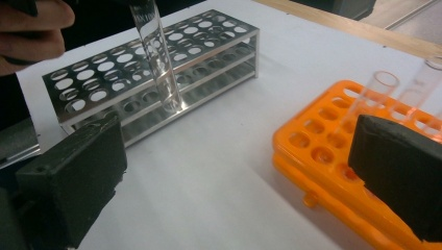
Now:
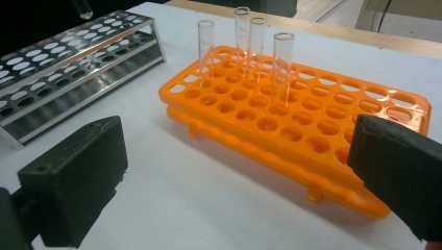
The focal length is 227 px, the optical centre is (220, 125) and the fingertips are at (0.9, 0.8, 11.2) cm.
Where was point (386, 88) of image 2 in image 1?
out of view
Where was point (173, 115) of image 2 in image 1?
[281, 166]
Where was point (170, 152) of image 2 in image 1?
[274, 216]
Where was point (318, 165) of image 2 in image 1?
out of view
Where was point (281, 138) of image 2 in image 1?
out of view
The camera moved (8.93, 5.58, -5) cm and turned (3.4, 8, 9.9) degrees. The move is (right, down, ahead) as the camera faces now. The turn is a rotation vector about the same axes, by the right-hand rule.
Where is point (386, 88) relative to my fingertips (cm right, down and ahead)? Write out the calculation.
In image 1: out of view, so can't triangulate
Estimated depth: about 21.8 cm
Right of the camera: about 16.1 cm
Down from the camera: about -3.7 cm
Offset = (right, down, depth) - fingertips = (16.1, -3.7, 21.8) - (0.9, 0.8, 11.2) = (15.2, -4.5, 10.6) cm
Is that point where the fingertips would close? no
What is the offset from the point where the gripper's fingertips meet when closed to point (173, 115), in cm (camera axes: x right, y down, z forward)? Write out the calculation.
In image 1: (281, 166)
Lens distortion: small
Corrected for the turn = (281, 166) rotated by (-3.4, -8, -9.9) degrees = (256, 170)
Parallax in x = 256 - 173 = 83 px
Pixels from centre = 256 - 220 = 36 px
Depth = (focal length * move right - pixels from centre * move ahead) / parallax = (227 * 8.93 - 36 * (-5)) / 83 = (2027.11 - (-180)) / 83 = 2207.11 / 83 = 26.6 cm
Right of the camera = (x - centre x) * depth / focal length = (173 - 220) * 26.6 / 227 = -5.5 cm
Down from the camera = (y - centre y) * depth / focal length = (115 - 125) * 26.6 / 227 = -1.2 cm
Offset = (right, down, depth) - fingertips = (-5.5, -1.2, 26.6) - (0.9, 0.8, 11.2) = (-6.4, -2.0, 15.4) cm
Is that point where the fingertips would close? no
